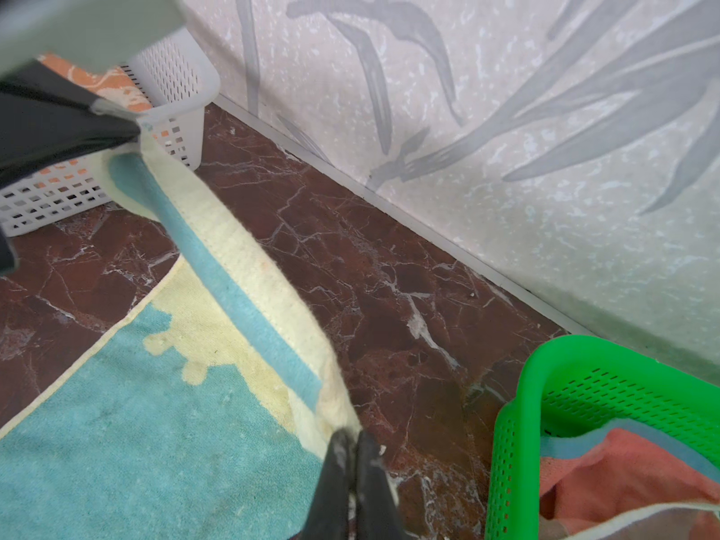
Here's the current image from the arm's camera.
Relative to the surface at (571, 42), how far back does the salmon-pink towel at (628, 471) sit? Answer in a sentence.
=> The salmon-pink towel at (628, 471) sits deeper in the scene than the surface at (571, 42), by 1.8 inches.
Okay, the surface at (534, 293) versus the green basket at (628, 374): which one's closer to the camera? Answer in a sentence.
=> For the surface at (534, 293) versus the green basket at (628, 374), closer to the camera is the green basket at (628, 374).
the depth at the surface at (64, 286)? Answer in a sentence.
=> The surface at (64, 286) lies at roughly 10.6 inches from the camera.
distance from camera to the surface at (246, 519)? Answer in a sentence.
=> Along the camera's viewing axis, the surface at (246, 519) is 8.8 inches out.
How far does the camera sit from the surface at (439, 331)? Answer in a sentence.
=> The surface at (439, 331) appears at a camera distance of 12.8 inches.
